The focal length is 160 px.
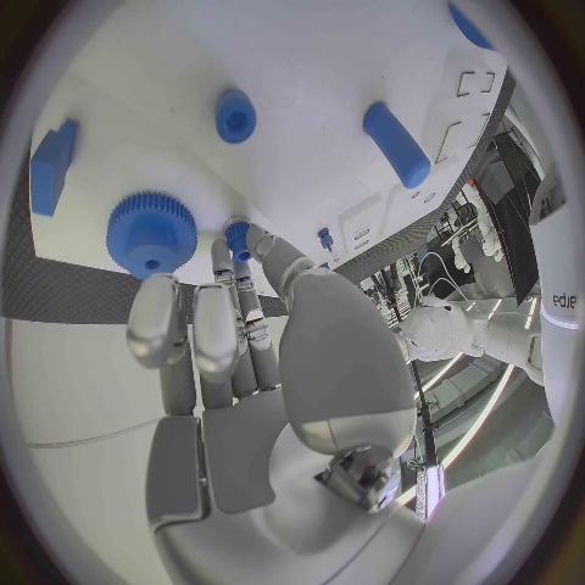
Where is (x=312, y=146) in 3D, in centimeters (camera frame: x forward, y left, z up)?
(7.9, -1.4, 6.6)

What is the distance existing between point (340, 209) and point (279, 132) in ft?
0.36

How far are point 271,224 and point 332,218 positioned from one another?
0.235 feet

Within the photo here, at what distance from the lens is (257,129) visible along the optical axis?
6.2 centimetres

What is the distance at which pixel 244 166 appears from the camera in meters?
0.08

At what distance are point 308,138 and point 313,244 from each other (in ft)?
0.45

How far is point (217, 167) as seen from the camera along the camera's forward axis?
73 mm

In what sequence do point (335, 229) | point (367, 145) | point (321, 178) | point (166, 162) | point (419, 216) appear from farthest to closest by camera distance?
1. point (419, 216)
2. point (335, 229)
3. point (321, 178)
4. point (367, 145)
5. point (166, 162)

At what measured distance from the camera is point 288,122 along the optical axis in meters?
0.06

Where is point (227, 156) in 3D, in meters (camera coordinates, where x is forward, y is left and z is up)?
(0.070, 0.030, 0.056)

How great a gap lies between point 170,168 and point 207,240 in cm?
6.4

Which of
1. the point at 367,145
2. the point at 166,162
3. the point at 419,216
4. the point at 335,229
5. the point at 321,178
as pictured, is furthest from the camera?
the point at 419,216

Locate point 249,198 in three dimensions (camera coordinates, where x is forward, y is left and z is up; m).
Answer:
(0.100, 0.025, 0.050)

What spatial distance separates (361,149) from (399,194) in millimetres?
109

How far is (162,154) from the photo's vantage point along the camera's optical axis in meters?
0.05

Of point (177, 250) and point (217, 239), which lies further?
point (217, 239)

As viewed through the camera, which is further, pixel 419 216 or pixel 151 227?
pixel 419 216

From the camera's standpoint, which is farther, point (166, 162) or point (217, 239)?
point (217, 239)

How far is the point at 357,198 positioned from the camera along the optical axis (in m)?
0.15

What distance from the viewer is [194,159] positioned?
65 millimetres

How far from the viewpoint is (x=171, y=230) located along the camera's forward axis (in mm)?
81

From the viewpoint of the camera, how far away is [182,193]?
3.08 inches

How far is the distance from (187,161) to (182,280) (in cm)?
12.1
